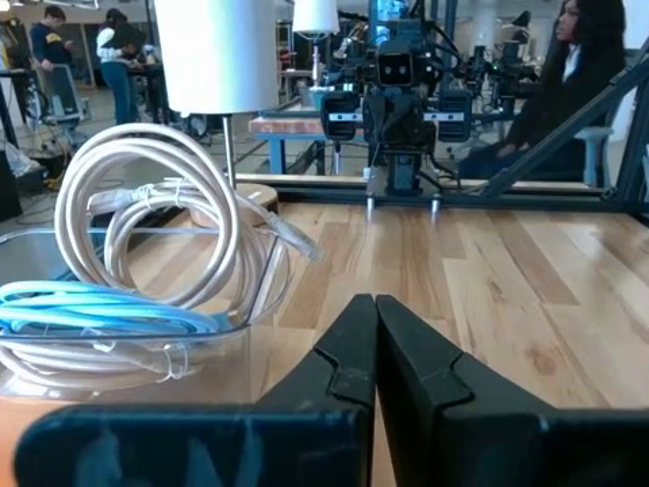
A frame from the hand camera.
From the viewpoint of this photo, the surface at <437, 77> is 60.8 cm away.
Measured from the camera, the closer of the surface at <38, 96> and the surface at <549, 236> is the surface at <549, 236>.
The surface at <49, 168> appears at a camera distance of 411.6 cm.
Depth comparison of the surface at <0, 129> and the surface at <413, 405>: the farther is the surface at <0, 129>.
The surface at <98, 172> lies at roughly 30.9 cm from the camera.
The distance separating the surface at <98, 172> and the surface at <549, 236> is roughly 58.1 cm.
